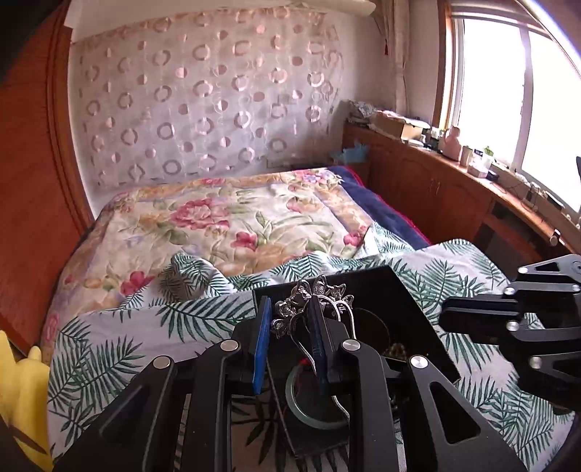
**Please compare the spot at pixel <321, 60> and the silver hair comb at <301, 292> and say which is nearer to the camera. Return JSON.**
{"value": "silver hair comb at <301, 292>"}

**Out of the spot at pixel <348, 67> and the spot at pixel <117, 207>, which one is the farther away? Return JSON.**
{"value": "spot at pixel <348, 67>"}

**Relative to the camera, is the spot at pixel <253, 219> nearer than the spot at pixel <339, 97>? Return JSON.**
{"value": true}

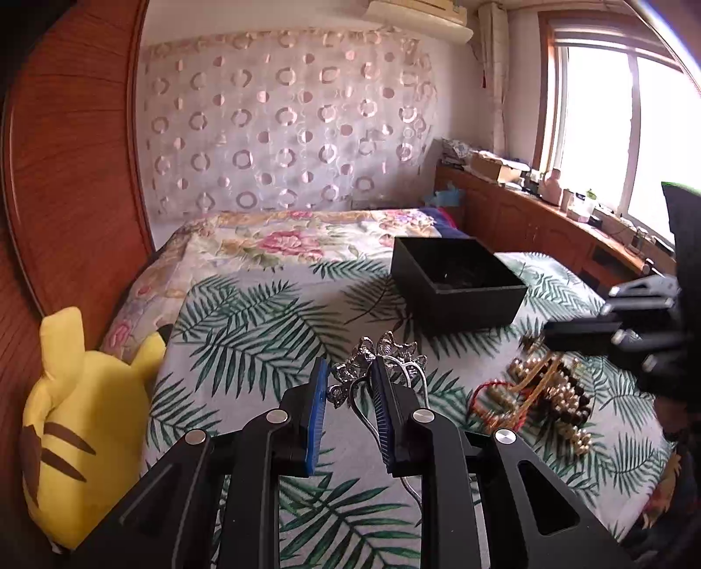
**Please compare the silver tiara at <390, 345> and the palm-leaf bedspread at <245, 324> and say which is nearer to the camera. Return JSON.**
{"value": "silver tiara"}

**Out of the spot at pixel <249, 331> and the spot at pixel <294, 128>, which one is the farther away? Return JSON.**
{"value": "spot at pixel <294, 128>"}

**Relative to the camera, is the spot at pixel <400, 252> nearer than the spot at pixel <212, 113>? Return JSON.**
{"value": true}

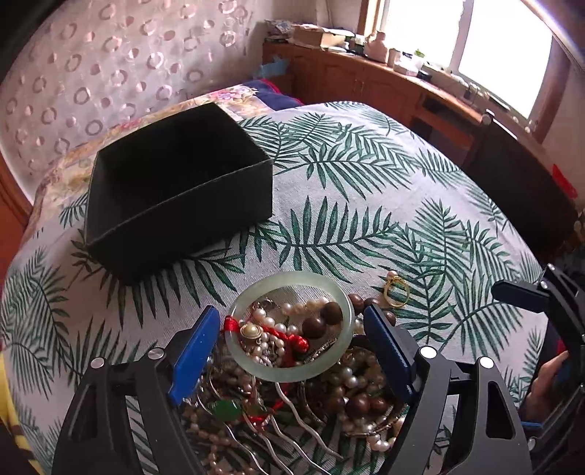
**Please compare the wooden cabinet at <366, 77> and the spot at pixel <408, 236> and say which is nearer to the camera. Return JSON.**
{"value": "spot at pixel <408, 236>"}

**Out of the spot at pixel <355, 90> and the open black box at <176, 183>, which one is the farther away? Return JSON.**
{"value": "spot at pixel <355, 90>"}

**Relative to the camera, is the spot at pixel <373, 355> nearer than the spot at pixel <423, 316>? Return JSON.**
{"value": true}

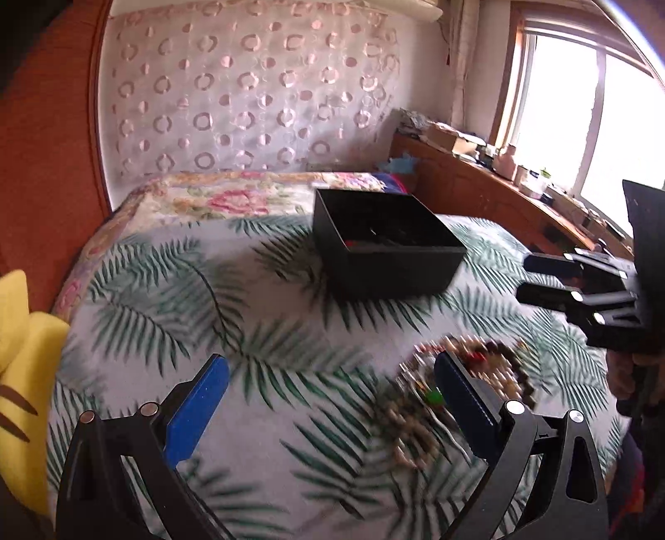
**Please compare the spot at pixel <160, 157> and the spot at pixel <238, 367> and say which is nearer to the camera. Return JSON.**
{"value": "spot at pixel <238, 367>"}

**Out of the spot at pixel <467, 118> and the spot at pixel <183, 295>, which one is the farther away? Return JSON.**
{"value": "spot at pixel <467, 118>"}

